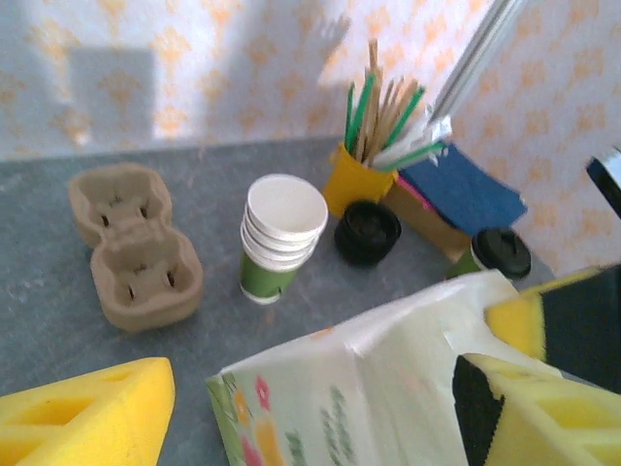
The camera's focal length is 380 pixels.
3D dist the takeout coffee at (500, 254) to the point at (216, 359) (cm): 39
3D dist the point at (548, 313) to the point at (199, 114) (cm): 61
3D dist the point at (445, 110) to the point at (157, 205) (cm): 72
